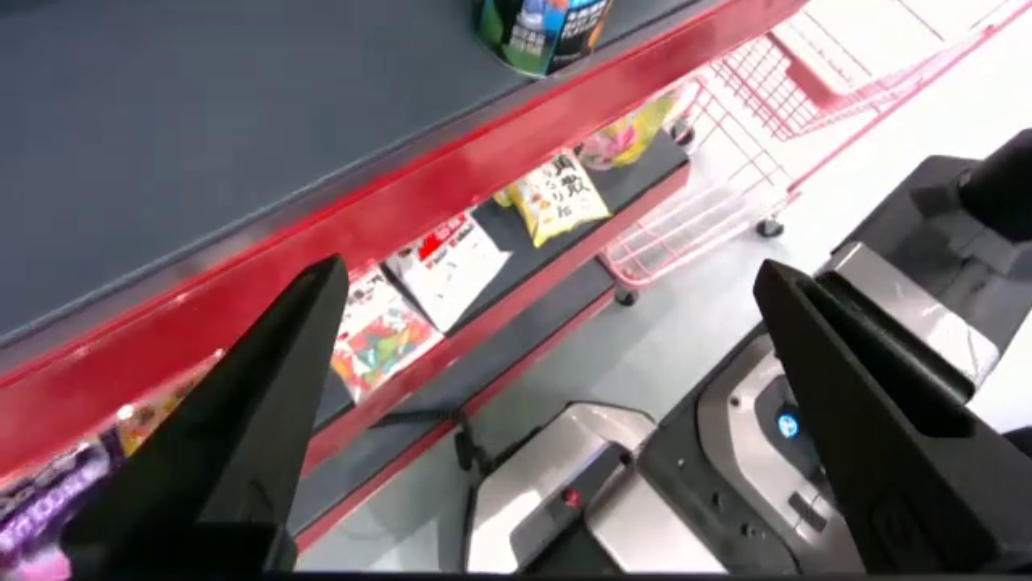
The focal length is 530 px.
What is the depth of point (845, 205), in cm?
175.2
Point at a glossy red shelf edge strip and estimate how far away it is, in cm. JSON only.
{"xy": [66, 389], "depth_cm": 18.4}
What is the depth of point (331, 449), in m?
0.59
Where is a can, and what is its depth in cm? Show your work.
Position in the image: (542, 33)
Edges: (481, 37), (599, 37)
Size in pixels = 599 − 481 = 118 px
Physical size ≈ 5.9 cm
Depth = focal length × physical size ÷ size in pixels = 530 × 5.9 ÷ 118 = 26.5 cm
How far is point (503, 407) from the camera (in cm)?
116.2
